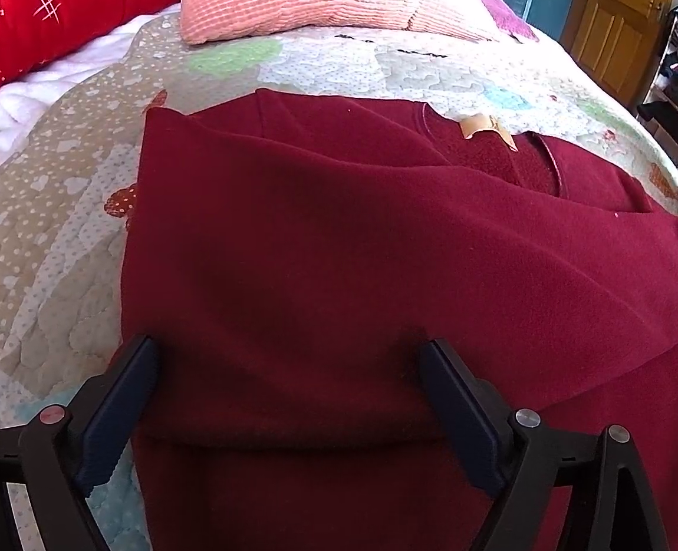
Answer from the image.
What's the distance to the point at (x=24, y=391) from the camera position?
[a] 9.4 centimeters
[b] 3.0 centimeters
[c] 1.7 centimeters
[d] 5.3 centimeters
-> a
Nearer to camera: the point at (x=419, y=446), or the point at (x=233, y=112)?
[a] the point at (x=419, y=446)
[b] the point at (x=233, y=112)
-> a
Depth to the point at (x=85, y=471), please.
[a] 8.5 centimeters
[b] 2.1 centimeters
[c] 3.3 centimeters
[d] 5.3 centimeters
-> d
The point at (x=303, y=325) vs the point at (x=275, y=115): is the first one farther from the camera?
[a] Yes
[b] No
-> b
